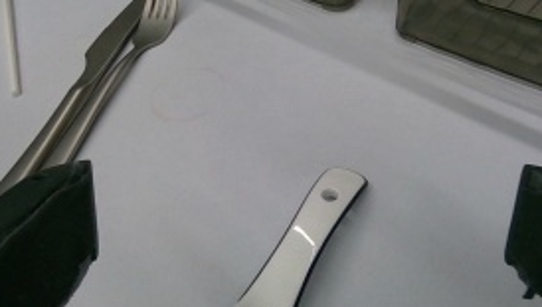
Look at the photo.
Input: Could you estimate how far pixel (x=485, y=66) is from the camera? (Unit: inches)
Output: About 7.9 inches.
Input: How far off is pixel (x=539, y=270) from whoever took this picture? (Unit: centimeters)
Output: About 8.0 centimeters.
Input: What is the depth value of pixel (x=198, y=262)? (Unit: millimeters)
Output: About 162 millimeters.
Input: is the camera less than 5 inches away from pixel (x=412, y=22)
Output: No.
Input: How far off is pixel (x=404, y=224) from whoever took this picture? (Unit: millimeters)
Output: About 160 millimeters.
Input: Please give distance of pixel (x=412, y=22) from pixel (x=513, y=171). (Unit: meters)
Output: About 0.088 meters.
